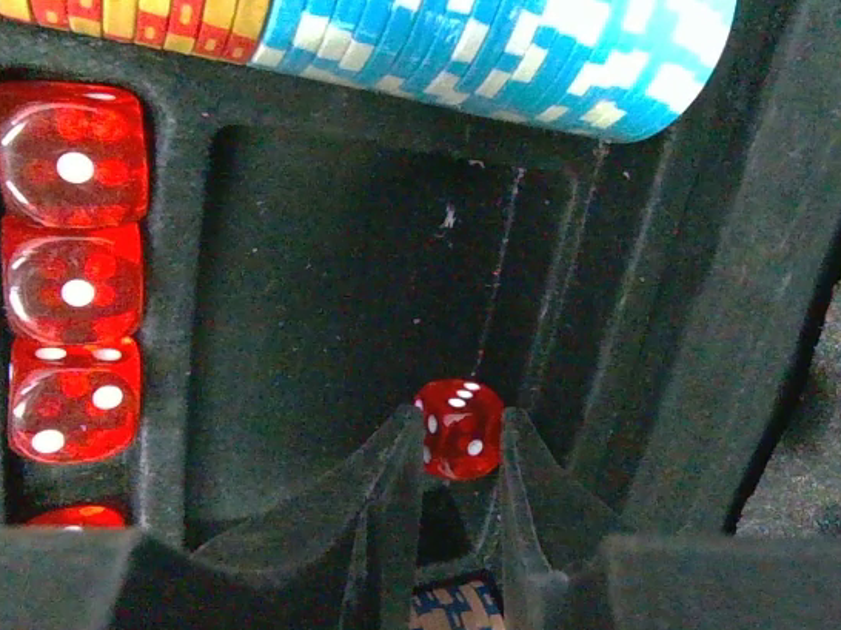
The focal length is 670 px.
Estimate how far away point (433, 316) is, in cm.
14.9
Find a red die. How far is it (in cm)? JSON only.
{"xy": [67, 127], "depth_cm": 8.7}
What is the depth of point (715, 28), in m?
0.10
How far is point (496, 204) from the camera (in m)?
0.14
